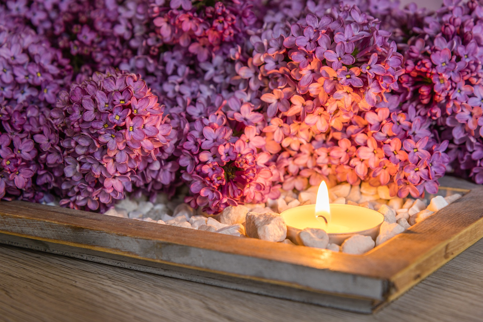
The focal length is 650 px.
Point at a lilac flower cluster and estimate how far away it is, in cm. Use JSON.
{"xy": [111, 139], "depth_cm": 25.0}
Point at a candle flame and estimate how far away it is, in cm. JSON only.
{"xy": [322, 204], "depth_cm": 25.2}
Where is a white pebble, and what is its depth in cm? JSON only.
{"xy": [266, 226], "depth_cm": 23.6}
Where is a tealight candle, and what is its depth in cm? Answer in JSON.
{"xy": [332, 218], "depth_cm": 26.6}
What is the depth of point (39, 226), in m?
0.250
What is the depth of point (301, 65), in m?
0.259
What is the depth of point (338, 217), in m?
0.265
